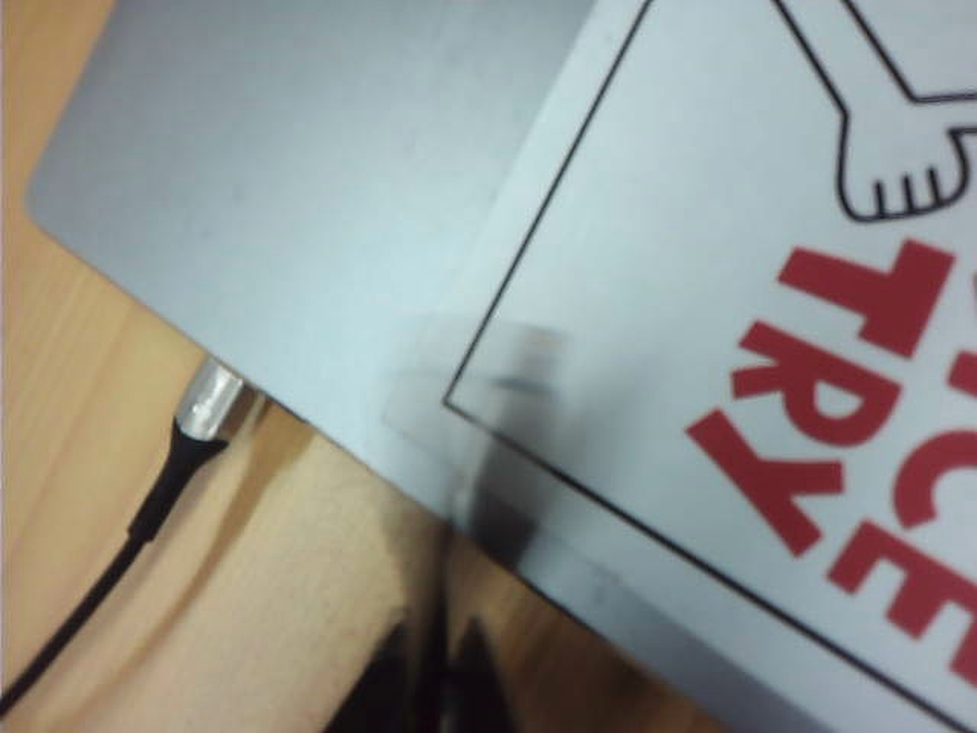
Input: In the wrist cam view, is the silver laptop up or down from where the gripper points, and by how much, in centimetres?
Output: up: 4.6 cm
Input: If the hand keeps moving straight where it points, how far until the fingertips are level with the silver laptop, in centimetres?
Output: 2.3 cm
Input: In this picture, the silver laptop is left of the gripper or right?
Output: right
